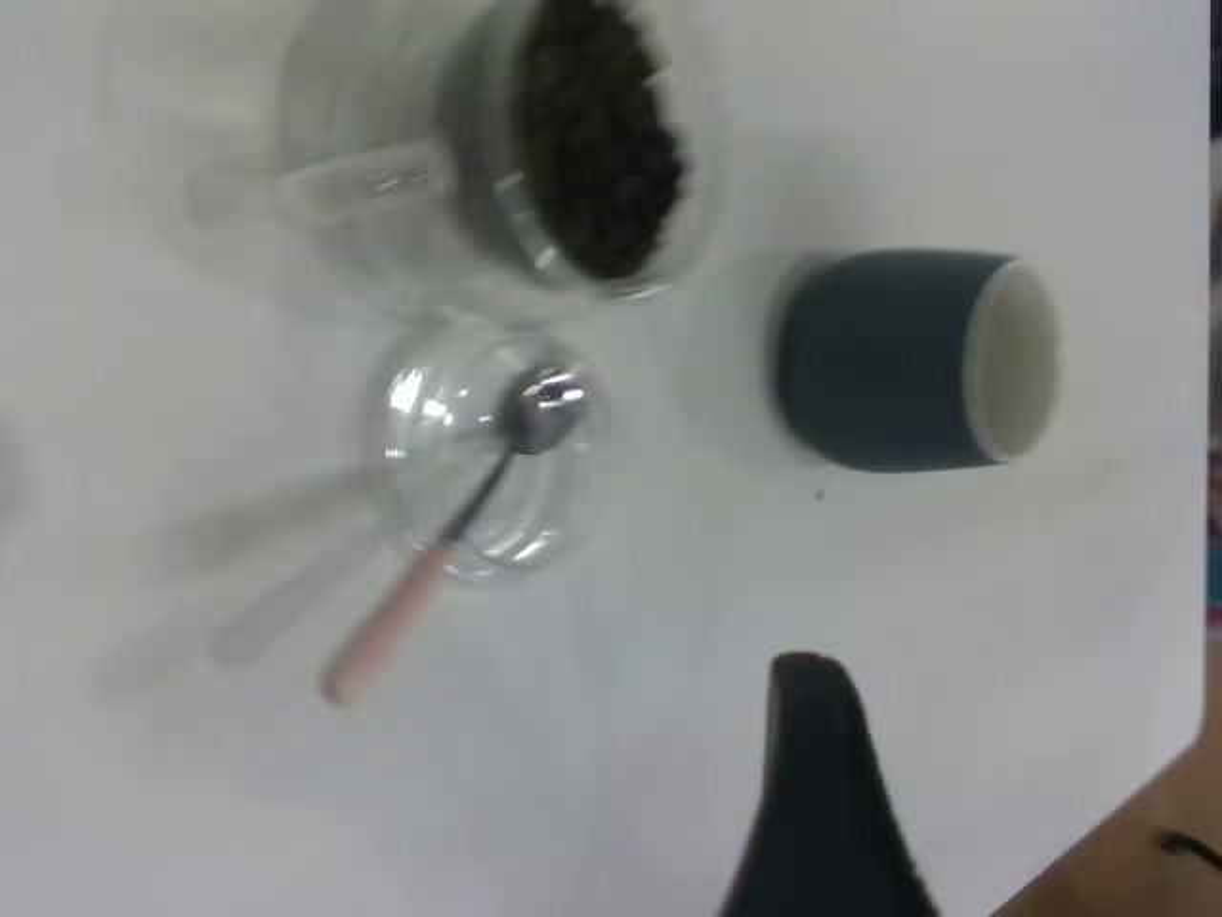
If this image were a map with north pointing up, which of the cup lid at (478, 449) or the coffee cup at (514, 153) would lie further north?
=> The coffee cup
If a cursor that belongs on the grey cup at (907, 358) sat on the pink spoon at (451, 547) instead, which way would it be off, right or left?
=> Left
If this photo were flipped top-to-bottom, which side of the grey cup at (907, 358) would the pink spoon at (451, 547) be on: left or right?
=> Left
Reading the photo row by row from the bottom, which of the coffee cup at (514, 153) or the pink spoon at (451, 547) would you reach first?
=> The pink spoon
With image rows numbered from the top starting at zero, is the row number of the grey cup at (907, 358) smaller than that of the pink spoon at (451, 547)?
=> Yes
